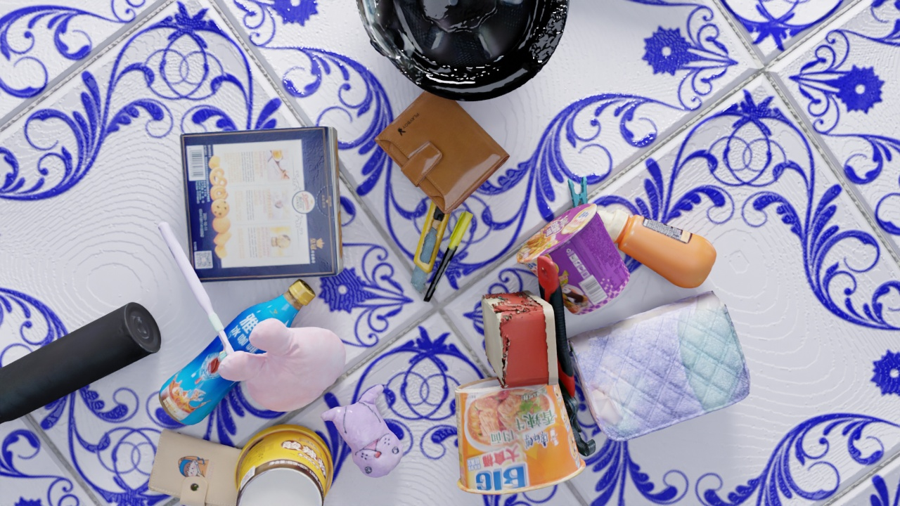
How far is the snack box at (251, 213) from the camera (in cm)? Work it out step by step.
Opposite edges: (185, 204), (339, 204)
Real size ≈ 18.7 cm
Size in the image = 339 - 185 = 154 px
Focal length ≈ 650 px
Depth = focal length * real size / size in the image = 650 * 18.7 / 154 = 78.9 cm
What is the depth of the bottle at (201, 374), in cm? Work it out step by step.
Opposite edges: (168, 416), (304, 281)
Real size ≈ 23.2 cm
Size in the image = sqrt((304 - 168)^2 + (416 - 281)^2) = 192 px
Depth = focal length * real size / size in the image = 650 * 23.2 / 192 = 78.5 cm
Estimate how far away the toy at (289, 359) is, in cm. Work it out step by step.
Opposite edges: (328, 329), (257, 403)
Real size ≈ 12.0 cm
Size in the image = sqrt((328 - 257)^2 + (403 - 329)^2) = 103 px
Depth = focal length * real size / size in the image = 650 * 12.0 / 103 = 75.7 cm
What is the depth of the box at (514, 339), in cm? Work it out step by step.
Opposite edges: (517, 291), (517, 387)
Real size ≈ 10.8 cm
Size in the image = 387 - 291 = 96 px
Depth = focal length * real size / size in the image = 650 * 10.8 / 96 = 73.1 cm
